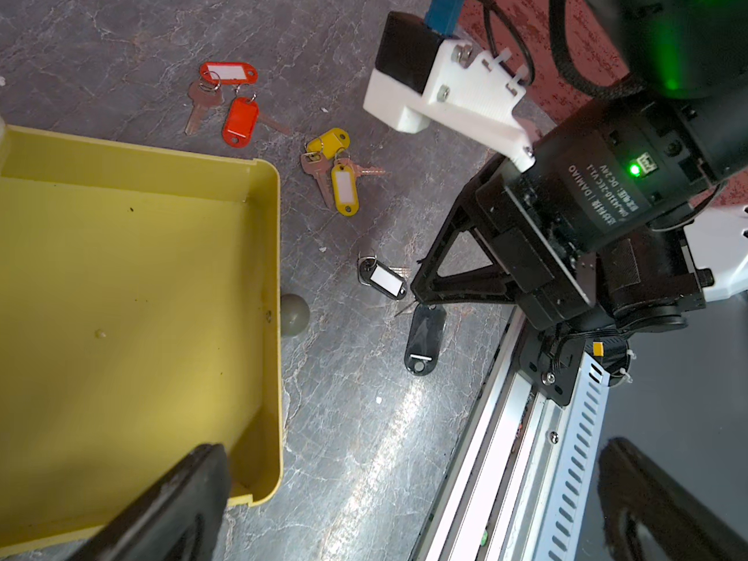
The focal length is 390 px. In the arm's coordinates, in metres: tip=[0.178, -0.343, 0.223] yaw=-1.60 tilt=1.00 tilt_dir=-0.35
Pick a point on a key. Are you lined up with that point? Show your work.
Key: pixel (314, 164)
Where the gripper would land if lowered vertically: (273, 449)
Error right in the picture: about 0.003 m
Error up in the picture: about 0.221 m
Picture right, in the arm's axes = (cos(yaw), sin(yaw)) = (cos(-1.60), sin(-1.60)) = (-0.029, -1.000)
Picture up, in the arm's axes = (-sin(yaw), cos(yaw)) = (1.000, -0.029)
Move = error right * picture right + error up * picture up = 0.003 * (-0.029, -1.000) + 0.221 * (1.000, -0.029) = (0.221, -0.009) m
Goal = tip + move = (0.178, -0.343) + (0.221, -0.009) = (0.399, -0.352) m
Length of the move = sqrt(0.221^2 + (-0.009)^2) = 0.221 m
Lined up (within 0.02 m)? 0.221 >= 0.02, so no
